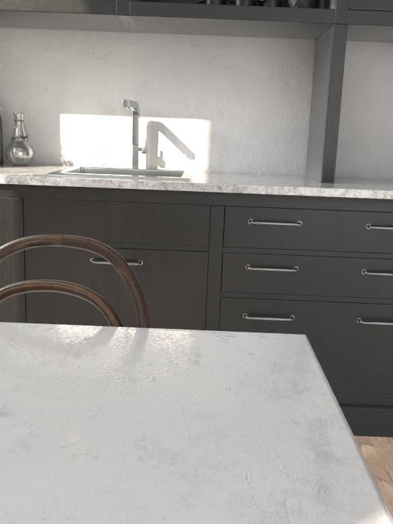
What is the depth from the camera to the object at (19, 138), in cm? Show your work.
Edges: (19, 112), (19, 166)
Physical span across the line of sight ≈ 22.9 cm
Span in the image = 166 − 112 = 54 px
Focal length ≈ 610 px
Depth = focal length × physical span / span in the image = 610 × 22.9 / 54 = 258.7 cm
